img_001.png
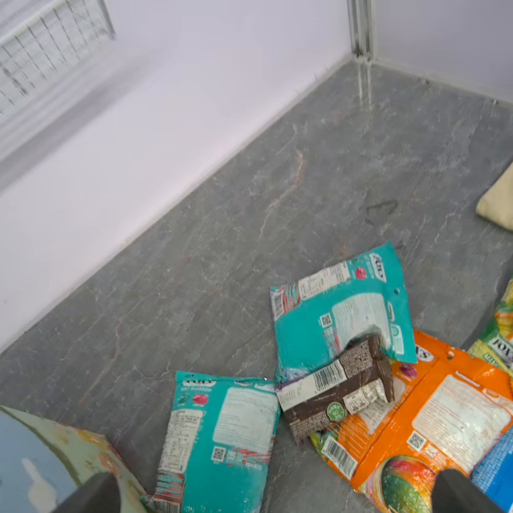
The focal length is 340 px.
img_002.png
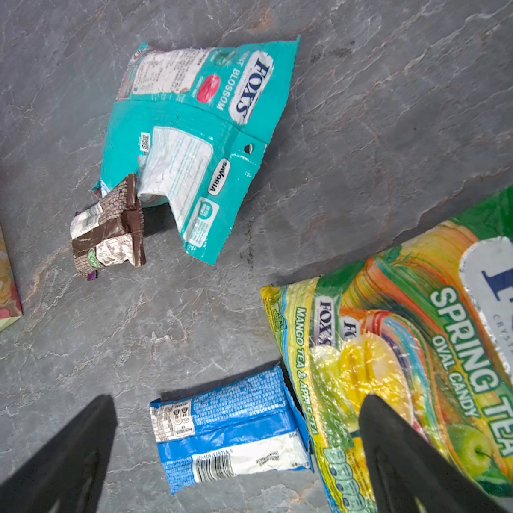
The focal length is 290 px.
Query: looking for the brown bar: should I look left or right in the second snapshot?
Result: Left.
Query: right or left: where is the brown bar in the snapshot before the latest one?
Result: Right.
